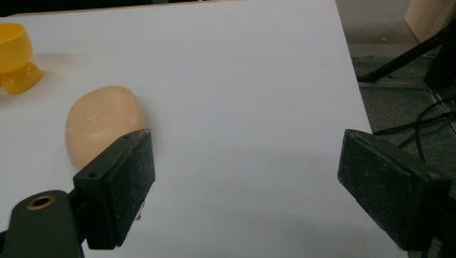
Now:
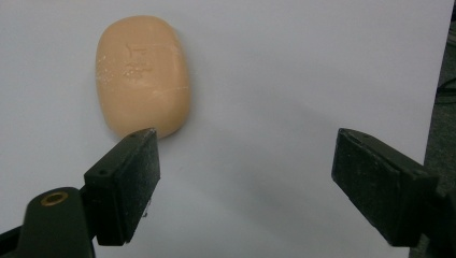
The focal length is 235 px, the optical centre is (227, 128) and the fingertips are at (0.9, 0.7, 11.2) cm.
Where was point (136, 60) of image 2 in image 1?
[97, 109]
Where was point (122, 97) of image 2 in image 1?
[84, 135]
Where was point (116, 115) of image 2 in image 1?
[79, 151]
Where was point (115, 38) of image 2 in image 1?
[82, 102]
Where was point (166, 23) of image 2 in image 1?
[124, 87]
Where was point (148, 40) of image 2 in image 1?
[108, 96]
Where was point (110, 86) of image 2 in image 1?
[75, 131]
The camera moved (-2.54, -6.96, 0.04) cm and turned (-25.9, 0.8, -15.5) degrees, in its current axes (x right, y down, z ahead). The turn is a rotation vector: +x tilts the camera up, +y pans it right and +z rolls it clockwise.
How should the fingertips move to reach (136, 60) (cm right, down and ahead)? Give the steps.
In image 1: (97, 109)
Lens distortion: small
Without the rotation = (97, 109) rotated by (25.9, -0.8, 15.5) degrees = (94, -56)
Shift in y = -56 - 60 = -116 px
Pixels from centre = -56 - 128 = -184 px
Depth = (focal length × move down - pixels from centre × move ahead) / shift = (235 × (-6.96) - (-184) × 0.04) / (-116) = (-1635.6 - (-7.36)) / (-116) = -1628.24 / (-116) = 14.0 cm
Right of the camera = (x - centre x) × depth / focal length = (136 - 227) × 14.0 / 235 = -5.4 cm
Down from the camera = (y - centre y) × depth / focal length = (60 - 128) × 14.0 / 235 = -4.1 cm
From the fingertips = (right, down, depth) - fingertips = (-5.4, -4.1, 14.0) - (0.9, 0.7, 11.2) = (-6.3, -4.8, 2.8) cm
Is that point where the fingertips would close? no
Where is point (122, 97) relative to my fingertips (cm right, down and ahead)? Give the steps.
In image 1: (84, 135)
Lens distortion: small
Without the rotation = (84, 135) rotated by (25.9, -0.8, 15.5) degrees = (79, -24)
Shift in y = -24 - 97 = -121 px
Pixels from centre = -24 - 128 = -152 px
Depth = (focal length × move down - pixels from centre × move ahead) / shift = (235 × (-6.96) - (-152) × 0.04) / (-121) = (-1635.6 - (-6.08)) / (-121) = -1629.52 / (-121) = 13.5 cm
Right of the camera = (x - centre x) × depth / focal length = (122 - 227) × 13.5 / 235 = -6.0 cm
Down from the camera = (y - centre y) × depth / focal length = (97 - 128) × 13.5 / 235 = -1.8 cm
From the fingertips = (right, down, depth) - fingertips = (-6.0, -1.8, 13.5) - (0.9, 0.7, 11.2) = (-6.9, -2.5, 2.3) cm
Is that point where the fingertips would close? no
